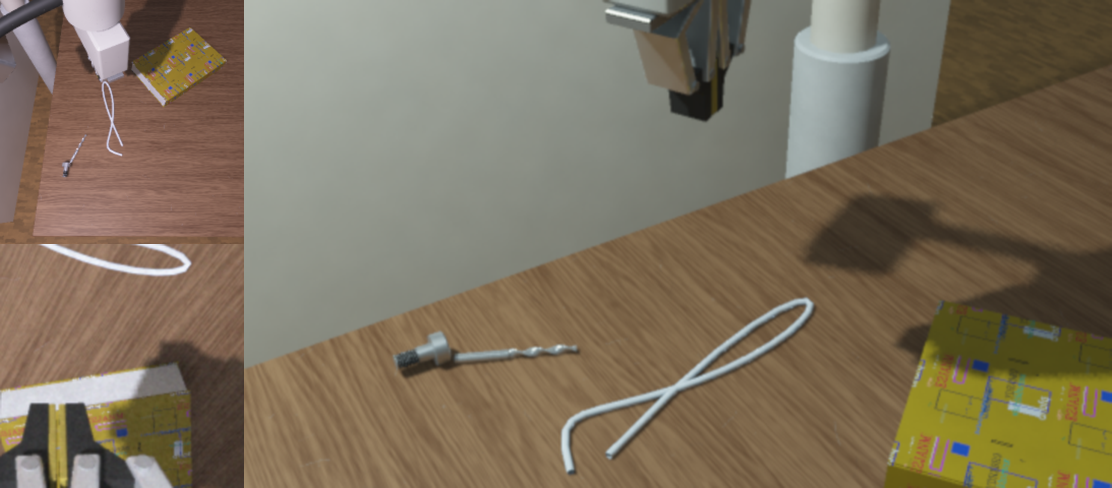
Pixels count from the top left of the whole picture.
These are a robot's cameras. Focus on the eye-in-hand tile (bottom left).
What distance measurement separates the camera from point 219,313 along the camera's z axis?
1.162 ft

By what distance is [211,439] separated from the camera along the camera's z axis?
1.436 feet

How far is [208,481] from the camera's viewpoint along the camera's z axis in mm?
474

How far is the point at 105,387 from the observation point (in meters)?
0.364
